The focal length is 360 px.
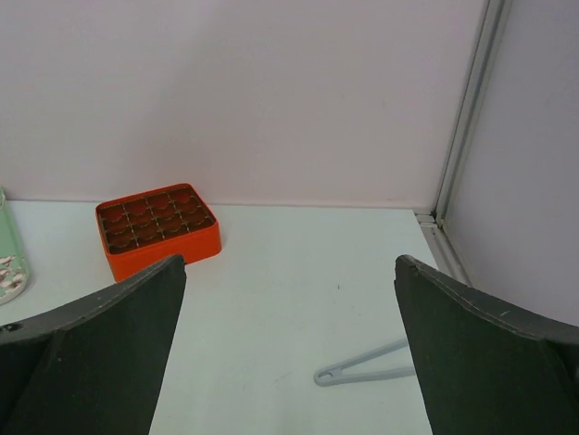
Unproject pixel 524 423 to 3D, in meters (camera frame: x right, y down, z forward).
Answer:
(0.046, 0.040, 0.070)

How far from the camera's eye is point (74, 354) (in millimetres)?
75

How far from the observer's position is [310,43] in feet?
1.999

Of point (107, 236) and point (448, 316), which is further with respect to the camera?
point (107, 236)

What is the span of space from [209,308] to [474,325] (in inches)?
19.15

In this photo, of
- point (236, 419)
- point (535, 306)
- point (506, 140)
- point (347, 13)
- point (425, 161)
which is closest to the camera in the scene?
point (236, 419)

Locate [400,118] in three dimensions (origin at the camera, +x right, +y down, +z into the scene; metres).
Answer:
(0.206, -0.184, 0.669)

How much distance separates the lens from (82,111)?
2.295ft

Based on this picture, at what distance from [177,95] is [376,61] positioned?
364 millimetres

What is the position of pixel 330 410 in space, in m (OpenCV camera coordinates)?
(0.046, 0.217, 0.403)

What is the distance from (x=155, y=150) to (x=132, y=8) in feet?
0.826

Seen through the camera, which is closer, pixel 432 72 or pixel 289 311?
pixel 289 311

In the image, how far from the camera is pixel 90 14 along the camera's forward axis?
0.604 meters

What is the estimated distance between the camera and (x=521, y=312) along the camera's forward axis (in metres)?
0.085

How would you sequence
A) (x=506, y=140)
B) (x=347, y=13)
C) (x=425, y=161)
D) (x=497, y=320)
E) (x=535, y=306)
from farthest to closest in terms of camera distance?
1. (x=425, y=161)
2. (x=347, y=13)
3. (x=506, y=140)
4. (x=535, y=306)
5. (x=497, y=320)

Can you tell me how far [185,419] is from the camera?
1.301 feet

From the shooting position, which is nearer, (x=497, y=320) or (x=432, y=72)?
(x=497, y=320)

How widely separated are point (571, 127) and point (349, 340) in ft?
1.201

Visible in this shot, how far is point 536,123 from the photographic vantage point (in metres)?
0.467

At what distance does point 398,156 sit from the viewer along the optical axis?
712 mm

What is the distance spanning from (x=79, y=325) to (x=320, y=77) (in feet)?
2.069

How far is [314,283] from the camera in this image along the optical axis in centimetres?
57.0

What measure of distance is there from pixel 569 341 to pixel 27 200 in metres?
0.980
